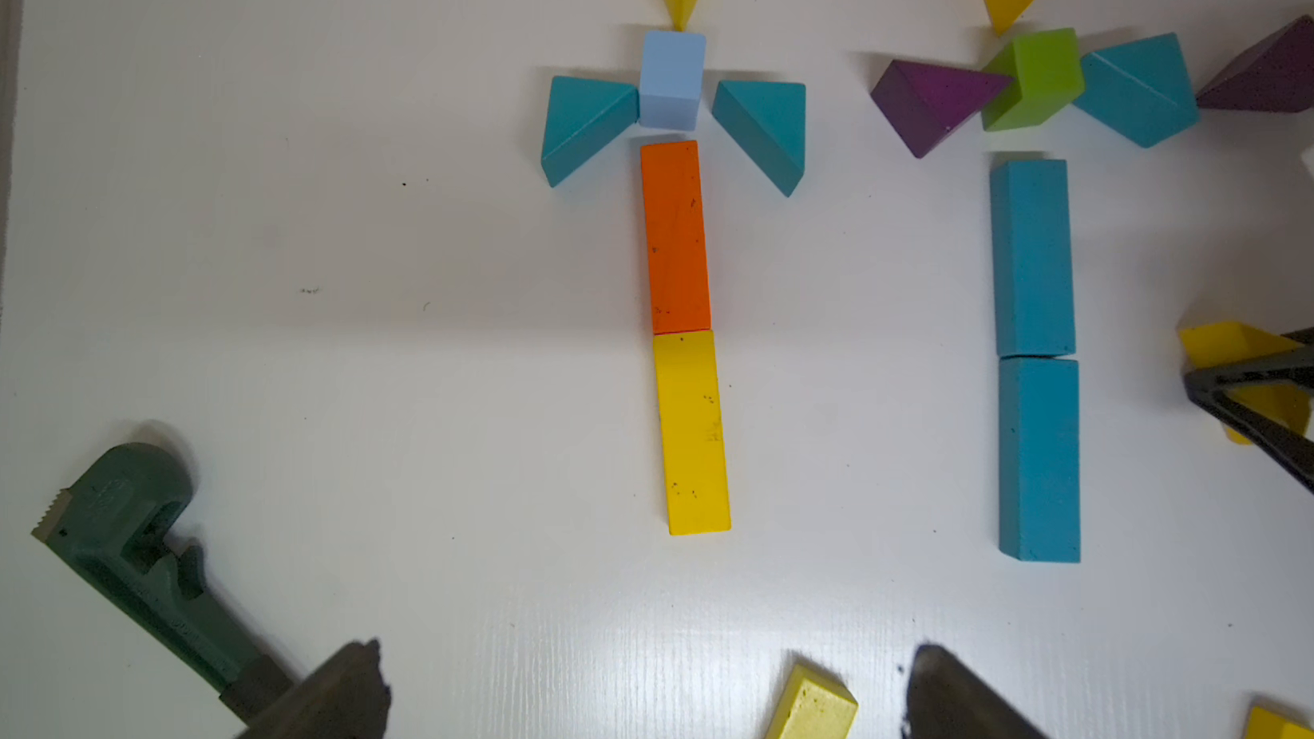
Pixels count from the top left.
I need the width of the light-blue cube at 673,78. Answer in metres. 0.029 m
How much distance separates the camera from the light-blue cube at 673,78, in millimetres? 252 mm
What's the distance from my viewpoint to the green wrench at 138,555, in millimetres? 254 mm
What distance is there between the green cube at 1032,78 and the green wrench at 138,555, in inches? 18.5 in
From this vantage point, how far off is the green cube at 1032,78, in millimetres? 248 mm
